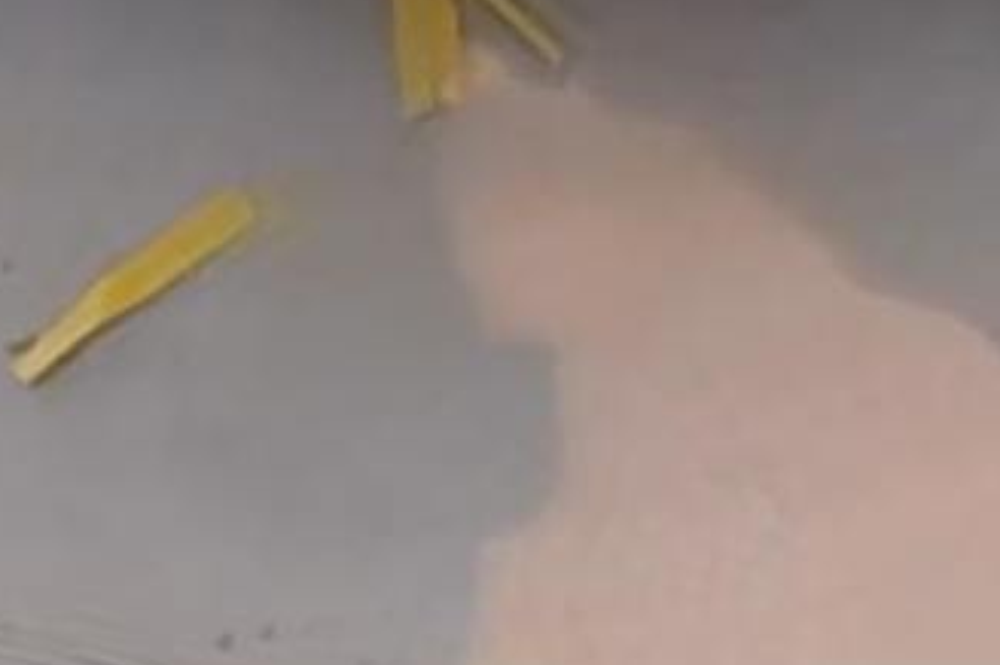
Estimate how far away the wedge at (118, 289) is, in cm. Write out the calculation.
Edges: (11, 374), (253, 198)
Physical span ≈ 5.9 cm
Span in pixels = √((253 - 11)² + (374 - 198)²) = 299 px
Focal length ≈ 2280 px
Depth = focal length · physical span / span in pixels = 2280 · 5.9 / 299 = 45.0 cm
